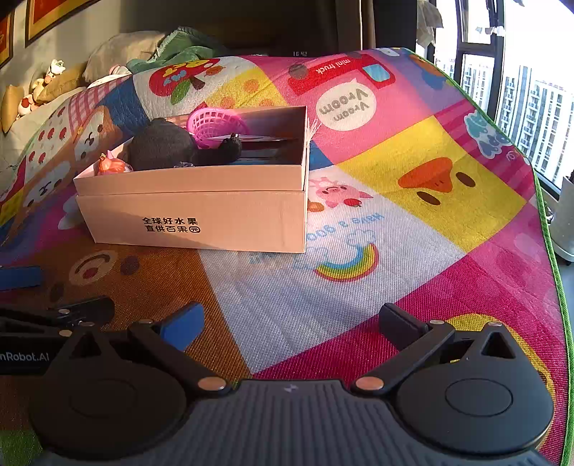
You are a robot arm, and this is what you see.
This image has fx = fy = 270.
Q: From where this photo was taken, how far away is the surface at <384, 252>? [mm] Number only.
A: 201
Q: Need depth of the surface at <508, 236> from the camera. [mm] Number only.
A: 221
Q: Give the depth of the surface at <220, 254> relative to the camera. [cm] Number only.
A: 20.0
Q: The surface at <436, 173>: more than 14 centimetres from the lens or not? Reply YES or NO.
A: YES
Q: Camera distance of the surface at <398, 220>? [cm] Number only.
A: 23.5
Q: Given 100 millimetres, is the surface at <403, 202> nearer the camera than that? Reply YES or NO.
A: NO
